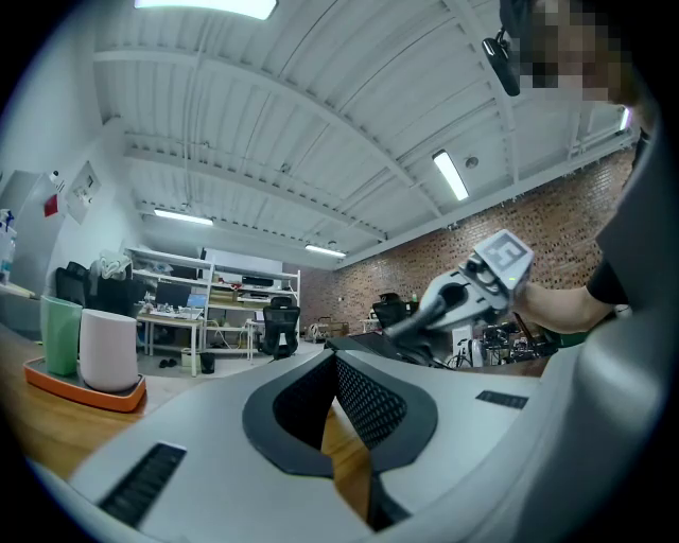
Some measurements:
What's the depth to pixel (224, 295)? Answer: Its depth is about 2.82 m.
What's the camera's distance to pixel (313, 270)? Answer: The camera is 6.04 m from pixel (313, 270).
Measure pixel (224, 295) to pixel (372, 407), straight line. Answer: About 3.64 m, straight-line.
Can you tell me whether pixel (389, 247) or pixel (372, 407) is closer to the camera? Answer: Pixel (372, 407), I think.
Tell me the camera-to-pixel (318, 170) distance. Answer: Depth: 2.21 m.
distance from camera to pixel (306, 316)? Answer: Approximately 6.03 m.
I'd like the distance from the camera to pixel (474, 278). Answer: Depth: 0.20 m.
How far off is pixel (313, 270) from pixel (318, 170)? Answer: About 4.19 m.
